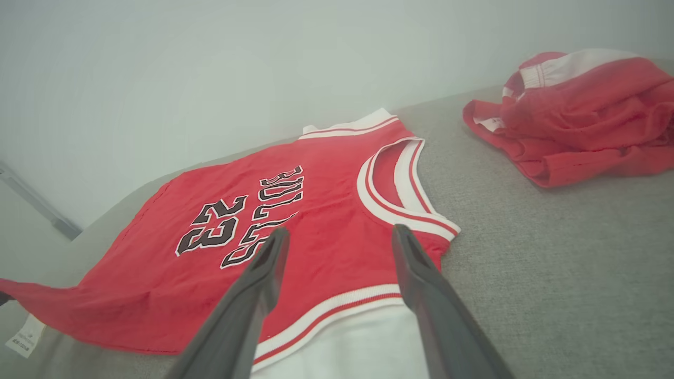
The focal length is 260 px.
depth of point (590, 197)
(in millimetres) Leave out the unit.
183

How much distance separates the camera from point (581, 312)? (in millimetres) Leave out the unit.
139

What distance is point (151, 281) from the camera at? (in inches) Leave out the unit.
10.4

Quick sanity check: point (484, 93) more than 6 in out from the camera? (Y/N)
Y

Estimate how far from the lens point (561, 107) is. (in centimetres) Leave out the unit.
18.7

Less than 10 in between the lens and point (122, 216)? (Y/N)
N

